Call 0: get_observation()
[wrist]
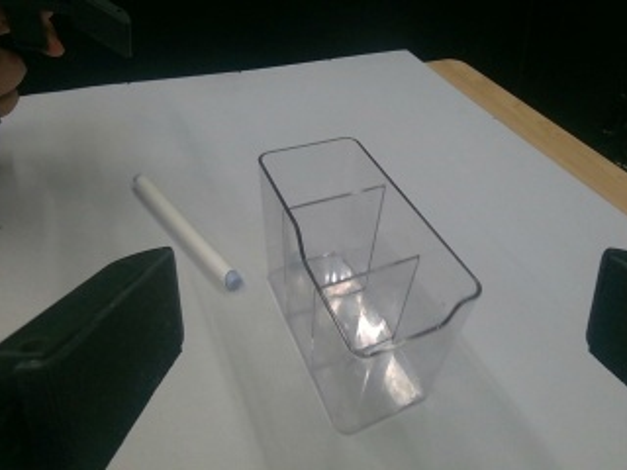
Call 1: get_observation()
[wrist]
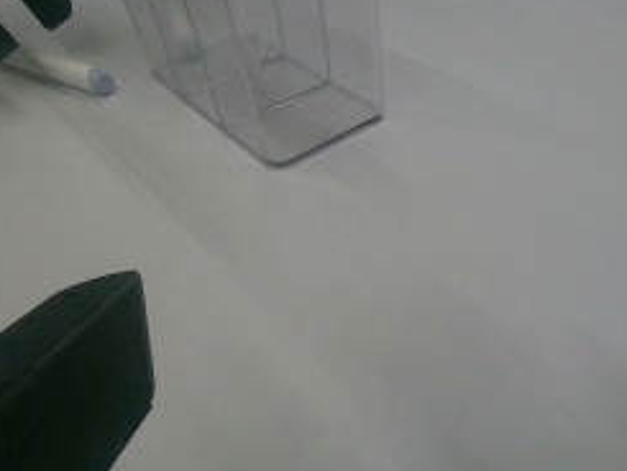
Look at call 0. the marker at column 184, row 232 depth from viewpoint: 32.2 cm
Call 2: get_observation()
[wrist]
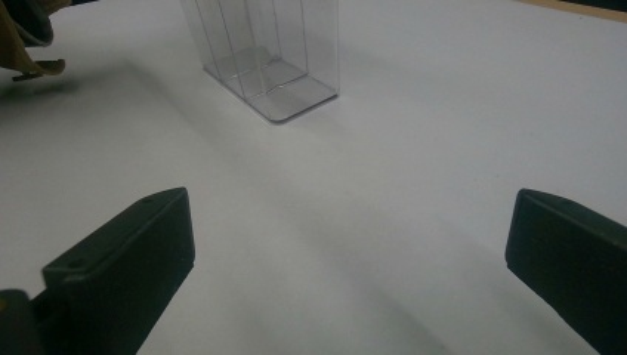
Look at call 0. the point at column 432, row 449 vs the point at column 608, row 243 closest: the point at column 432, row 449
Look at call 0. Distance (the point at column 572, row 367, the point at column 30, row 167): 45.1 cm
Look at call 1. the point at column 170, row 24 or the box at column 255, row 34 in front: the box at column 255, row 34
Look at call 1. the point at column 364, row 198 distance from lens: 20.3 cm
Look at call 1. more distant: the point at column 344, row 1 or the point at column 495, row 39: the point at column 495, row 39
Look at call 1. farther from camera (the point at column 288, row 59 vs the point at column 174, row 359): the point at column 288, row 59
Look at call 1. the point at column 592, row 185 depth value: 19.3 cm
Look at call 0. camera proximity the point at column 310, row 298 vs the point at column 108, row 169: the point at column 310, row 298
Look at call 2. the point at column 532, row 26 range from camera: 31.2 cm
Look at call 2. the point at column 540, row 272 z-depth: 7.6 cm
